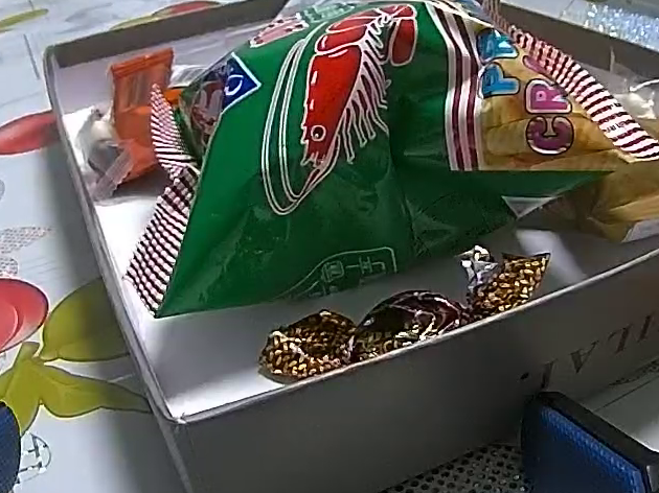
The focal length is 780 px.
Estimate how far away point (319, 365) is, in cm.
17.0
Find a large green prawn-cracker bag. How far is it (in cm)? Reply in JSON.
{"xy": [369, 134], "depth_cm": 18.1}
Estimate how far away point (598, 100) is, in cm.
17.3
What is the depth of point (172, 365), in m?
0.192
